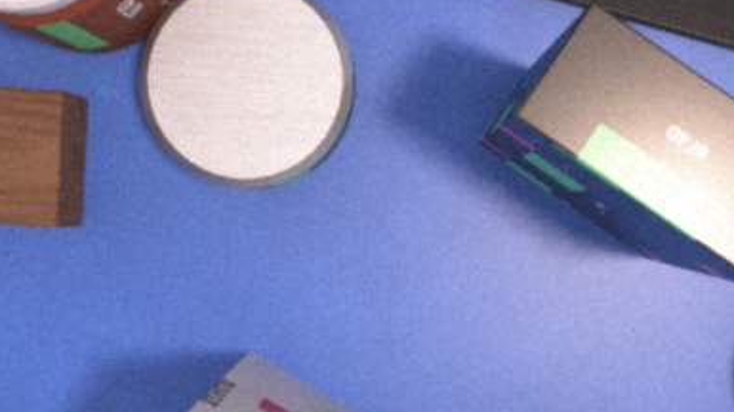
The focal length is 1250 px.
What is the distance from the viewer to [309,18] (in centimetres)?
49.3

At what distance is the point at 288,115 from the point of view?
0.494 metres

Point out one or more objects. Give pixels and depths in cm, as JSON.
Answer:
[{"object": "box", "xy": [662, 155], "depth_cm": 34.4}]

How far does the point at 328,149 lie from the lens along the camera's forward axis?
499 mm

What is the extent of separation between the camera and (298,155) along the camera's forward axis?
49.4 centimetres

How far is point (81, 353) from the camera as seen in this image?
0.533m

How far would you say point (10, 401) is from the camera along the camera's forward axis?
0.534 meters

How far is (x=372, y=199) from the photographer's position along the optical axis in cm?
52.8
